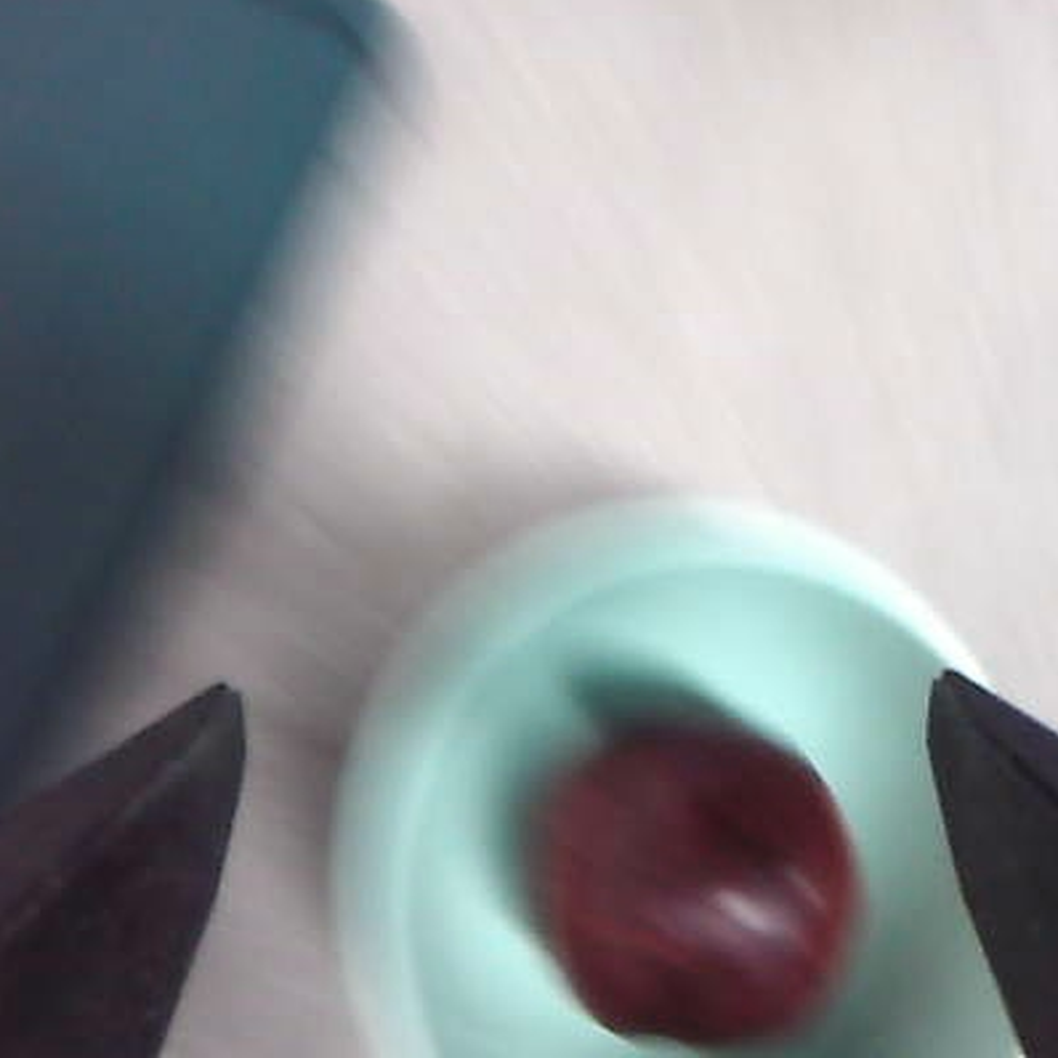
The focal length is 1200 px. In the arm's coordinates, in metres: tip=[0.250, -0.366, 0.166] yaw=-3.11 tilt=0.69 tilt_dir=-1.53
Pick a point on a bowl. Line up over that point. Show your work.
Bowl: pixel (657, 607)
Where the gripper would land: (604, 761)
Error right in the image ≈ 0.011 m
Error up in the image ≈ 0.032 m
Image right, in the arm's axes = (cos(yaw), sin(yaw)) = (cos(-3.11), sin(-3.11)) = (-1.000, -0.032)
Image up, in the arm's axes = (-sin(yaw), cos(yaw)) = (0.032, -1.000)
Move = error right × image right + error up × image up = 0.011 × (-1.000, -0.032) + 0.032 × (0.032, -1.000) = (-0.010, -0.032) m
Target = tip + move = (0.250, -0.366) + (-0.010, -0.032) = (0.240, -0.398) m
Distance to move = √((-0.010)² + (-0.032)²) = 0.034 m
Lined up to begin with (within 0.02 m)? 0.034 ≥ 0.02, so no
